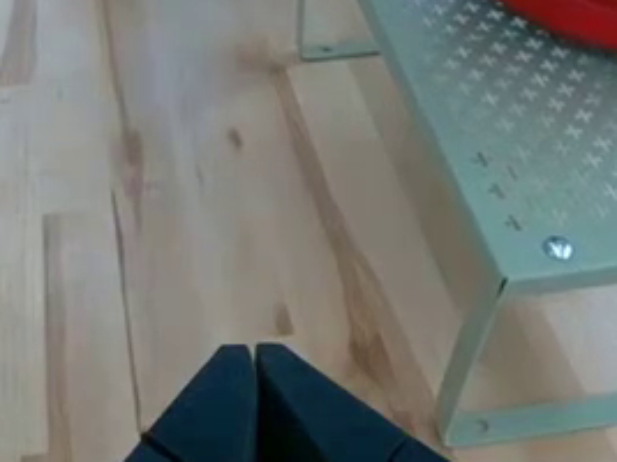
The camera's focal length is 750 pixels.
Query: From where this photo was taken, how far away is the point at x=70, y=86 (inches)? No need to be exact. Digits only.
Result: 20
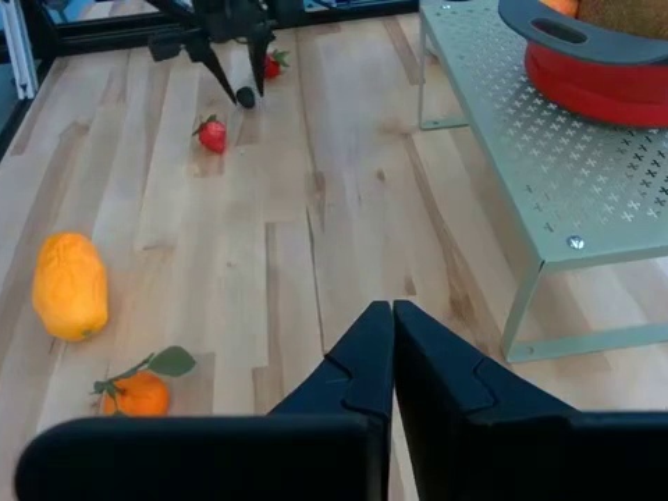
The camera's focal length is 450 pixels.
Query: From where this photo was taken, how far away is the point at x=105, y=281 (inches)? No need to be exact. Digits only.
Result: 16
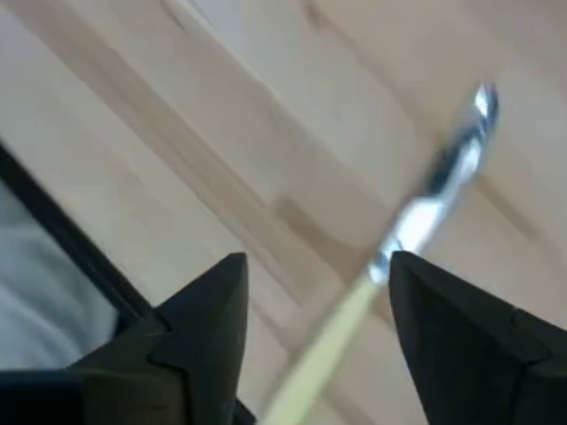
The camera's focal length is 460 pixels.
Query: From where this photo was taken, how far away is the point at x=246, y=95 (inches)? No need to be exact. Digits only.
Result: 10
